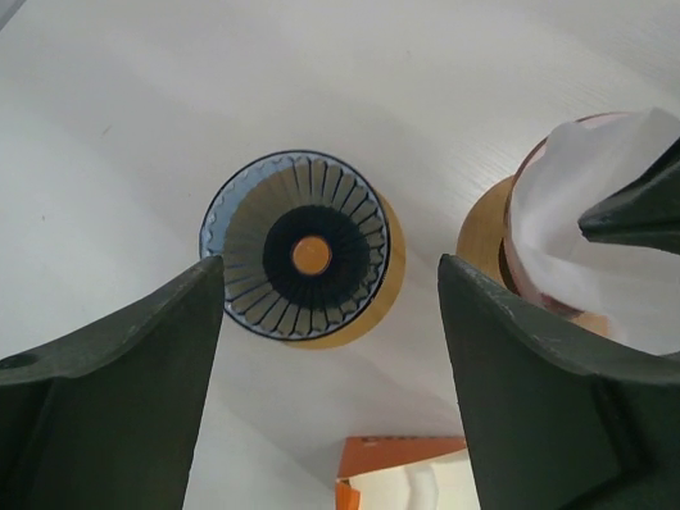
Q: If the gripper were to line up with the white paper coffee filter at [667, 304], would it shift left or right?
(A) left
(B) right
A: B
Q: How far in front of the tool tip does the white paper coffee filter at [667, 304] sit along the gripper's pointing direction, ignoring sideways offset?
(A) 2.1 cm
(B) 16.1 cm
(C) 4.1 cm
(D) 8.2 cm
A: A
